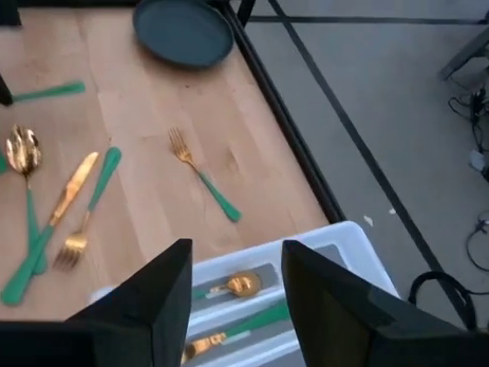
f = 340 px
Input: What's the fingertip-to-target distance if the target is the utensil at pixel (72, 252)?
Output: 371 millimetres.
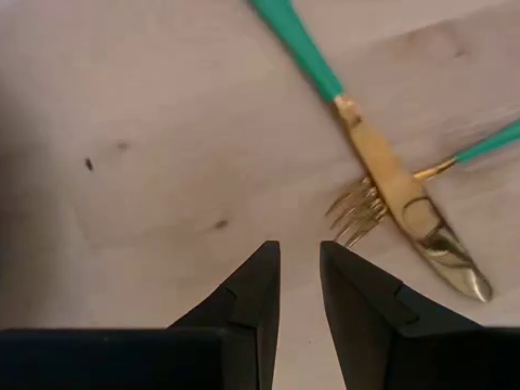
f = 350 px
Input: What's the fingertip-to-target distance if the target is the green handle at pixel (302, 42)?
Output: 92 millimetres.
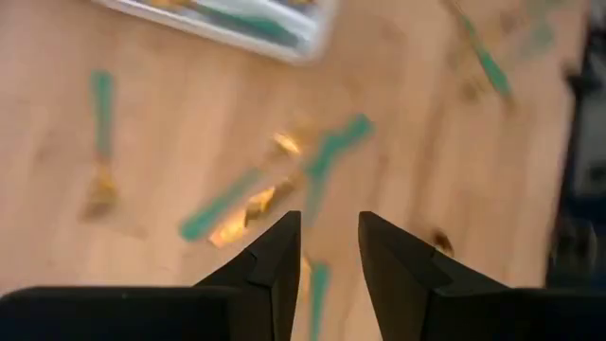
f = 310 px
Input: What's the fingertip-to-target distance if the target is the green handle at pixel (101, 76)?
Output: 365 millimetres.
